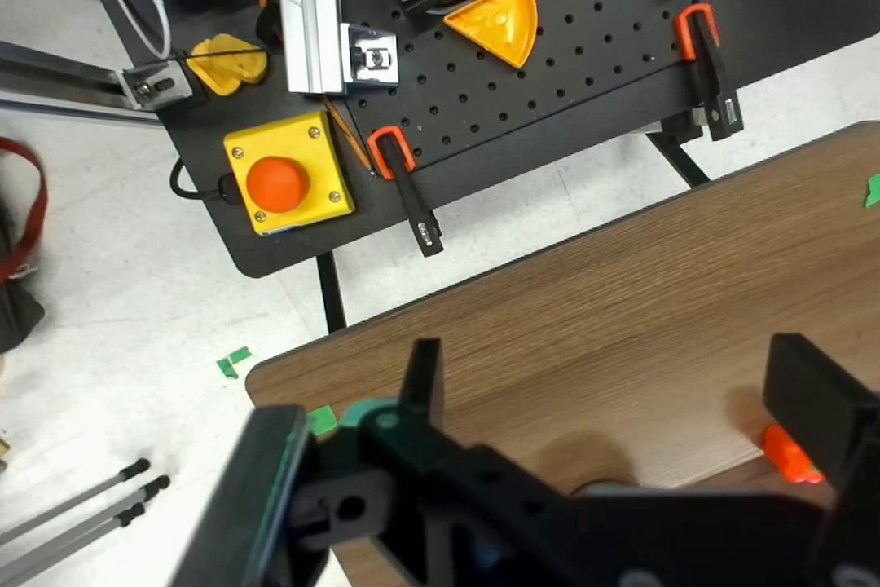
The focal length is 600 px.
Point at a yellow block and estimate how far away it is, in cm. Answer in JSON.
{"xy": [295, 139], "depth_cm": 43.0}
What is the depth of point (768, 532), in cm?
8.8
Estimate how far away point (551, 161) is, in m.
0.511
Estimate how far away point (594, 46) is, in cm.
48.0
